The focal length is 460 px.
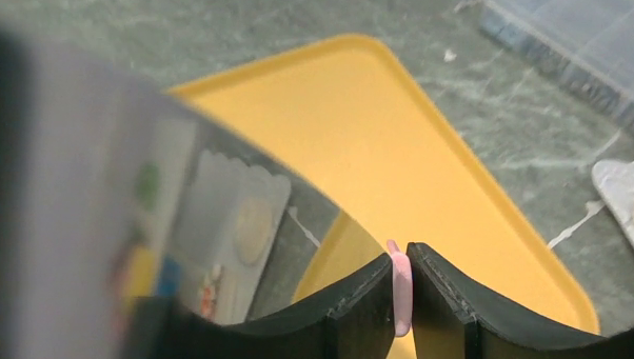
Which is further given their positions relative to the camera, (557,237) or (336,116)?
(336,116)

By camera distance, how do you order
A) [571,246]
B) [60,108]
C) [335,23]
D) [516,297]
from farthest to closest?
[335,23] → [60,108] → [571,246] → [516,297]

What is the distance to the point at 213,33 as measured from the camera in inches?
16.54

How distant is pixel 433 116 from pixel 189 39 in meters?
0.226

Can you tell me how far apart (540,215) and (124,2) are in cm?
41.1

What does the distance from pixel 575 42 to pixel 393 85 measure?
15.1cm

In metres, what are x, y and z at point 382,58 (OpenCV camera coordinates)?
(0.057, -0.104, 0.396)

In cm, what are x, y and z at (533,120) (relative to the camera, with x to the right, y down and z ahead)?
(17.9, -4.9, 37.0)

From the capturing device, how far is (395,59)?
389 mm

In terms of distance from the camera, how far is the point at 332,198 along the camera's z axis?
1.063 ft

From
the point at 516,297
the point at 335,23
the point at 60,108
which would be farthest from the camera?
the point at 335,23

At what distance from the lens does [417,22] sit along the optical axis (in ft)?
1.425

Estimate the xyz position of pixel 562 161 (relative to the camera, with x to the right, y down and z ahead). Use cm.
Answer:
(19.3, -1.4, 34.7)

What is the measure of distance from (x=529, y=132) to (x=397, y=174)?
12.1cm

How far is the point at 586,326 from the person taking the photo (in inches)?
10.72

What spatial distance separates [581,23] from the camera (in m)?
0.374

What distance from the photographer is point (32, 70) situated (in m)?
0.381

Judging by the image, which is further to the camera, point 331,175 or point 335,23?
point 335,23

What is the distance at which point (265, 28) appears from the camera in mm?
425

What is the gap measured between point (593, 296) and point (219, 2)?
0.399 m

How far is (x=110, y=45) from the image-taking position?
41.0cm

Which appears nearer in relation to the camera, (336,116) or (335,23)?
(336,116)
